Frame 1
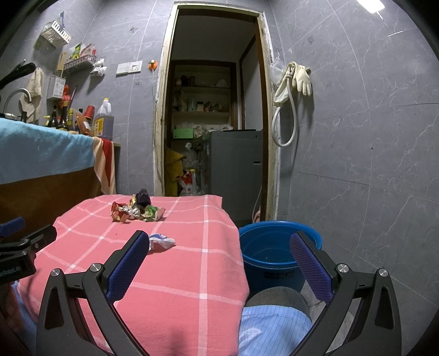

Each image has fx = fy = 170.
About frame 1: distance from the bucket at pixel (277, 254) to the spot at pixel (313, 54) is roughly 105.6 cm
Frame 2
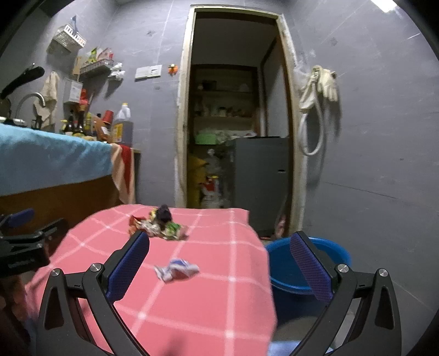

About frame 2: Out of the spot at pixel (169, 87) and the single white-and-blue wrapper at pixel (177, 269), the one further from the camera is the spot at pixel (169, 87).
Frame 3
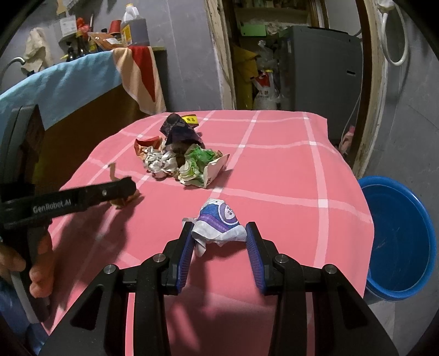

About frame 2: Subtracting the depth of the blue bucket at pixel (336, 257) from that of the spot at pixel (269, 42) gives 102.3 cm.
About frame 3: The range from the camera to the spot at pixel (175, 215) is 15.7 cm.
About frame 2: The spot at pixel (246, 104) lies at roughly 210.6 cm from the camera.
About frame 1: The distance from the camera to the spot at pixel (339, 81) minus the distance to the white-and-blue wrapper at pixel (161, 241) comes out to 26.5 cm.
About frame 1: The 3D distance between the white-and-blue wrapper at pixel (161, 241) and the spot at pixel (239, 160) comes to 117.8 cm.
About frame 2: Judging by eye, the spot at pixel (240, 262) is 27.2 cm from the camera.
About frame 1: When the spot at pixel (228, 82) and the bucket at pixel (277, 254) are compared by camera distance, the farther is the spot at pixel (228, 82).
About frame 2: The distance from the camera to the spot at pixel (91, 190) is 44.5 cm.
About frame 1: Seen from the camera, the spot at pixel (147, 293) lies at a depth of 16.0 cm.
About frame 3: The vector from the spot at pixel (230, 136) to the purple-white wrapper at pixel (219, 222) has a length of 20.1 cm.
